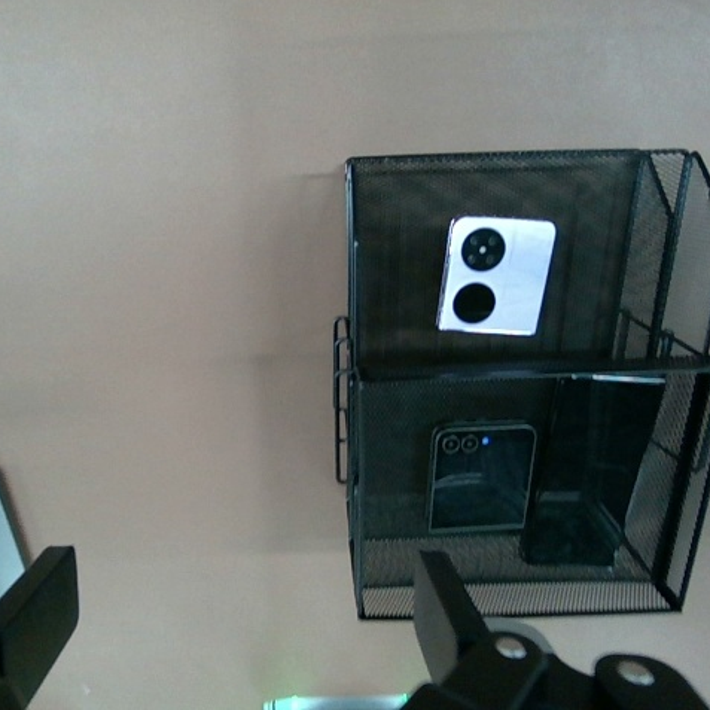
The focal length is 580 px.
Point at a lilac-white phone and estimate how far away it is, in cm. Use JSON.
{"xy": [496, 276], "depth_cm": 41.8}
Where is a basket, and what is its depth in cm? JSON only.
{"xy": [390, 301], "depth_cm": 50.8}
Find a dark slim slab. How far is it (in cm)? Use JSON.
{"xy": [570, 527], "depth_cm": 42.4}
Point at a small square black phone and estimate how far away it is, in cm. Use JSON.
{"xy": [484, 478], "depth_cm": 40.8}
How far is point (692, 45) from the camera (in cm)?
44.2
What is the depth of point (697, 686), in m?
0.655
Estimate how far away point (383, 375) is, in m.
0.378
